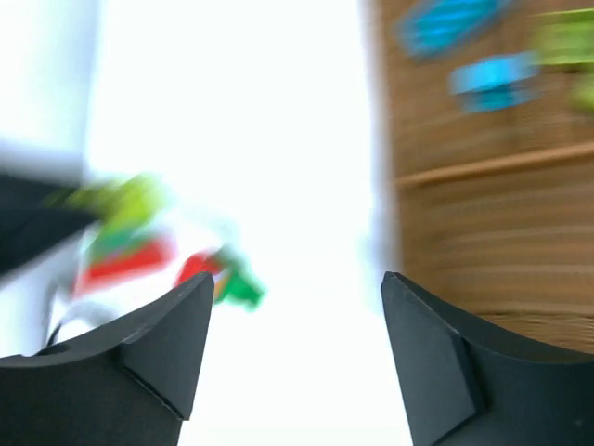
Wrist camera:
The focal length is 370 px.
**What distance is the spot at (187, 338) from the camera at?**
approx. 116 mm

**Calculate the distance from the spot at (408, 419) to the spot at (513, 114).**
approx. 240 mm

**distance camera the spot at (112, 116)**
approx. 589 mm

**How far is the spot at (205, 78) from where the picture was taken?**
approx. 462 mm

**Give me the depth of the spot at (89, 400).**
approx. 63 mm

